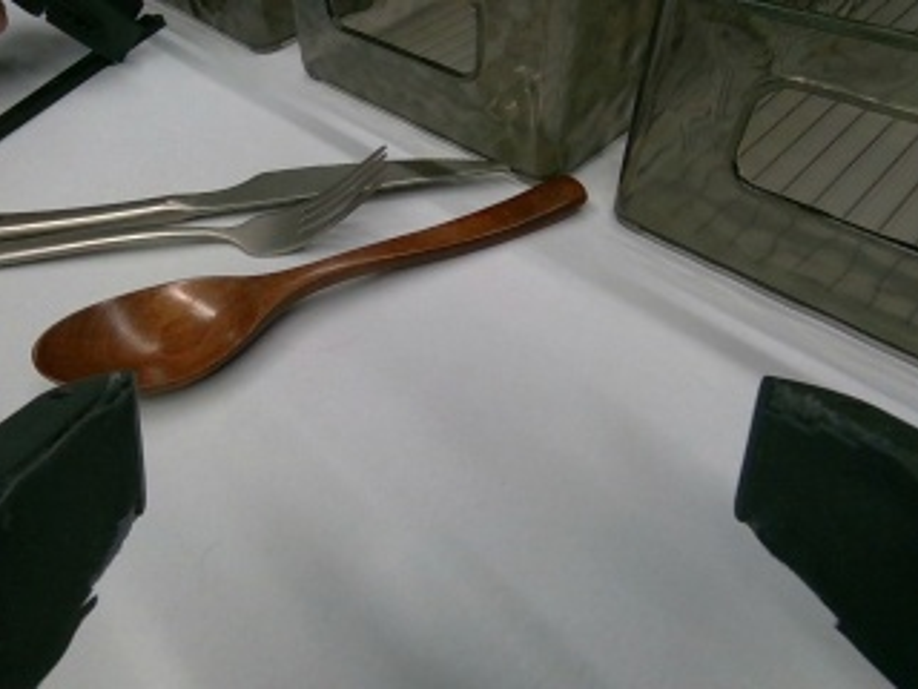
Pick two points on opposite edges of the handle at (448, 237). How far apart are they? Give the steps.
Physical span ≈ 10.7 cm
Endpoints: (291, 292), (583, 190)
Span in pixels = sqrt((583 - 291)^2 + (292 - 190)^2) = 309 px
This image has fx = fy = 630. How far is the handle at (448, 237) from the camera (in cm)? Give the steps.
Depth = focal length * physical span / span in pixels = 630 * 10.7 / 309 = 21.8 cm
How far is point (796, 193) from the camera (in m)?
0.211
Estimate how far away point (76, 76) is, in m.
0.327
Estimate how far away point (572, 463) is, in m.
0.155
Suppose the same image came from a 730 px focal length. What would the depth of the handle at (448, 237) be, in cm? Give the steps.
Depth = focal length * physical span / span in pixels = 730 * 10.7 / 309 = 25.3 cm
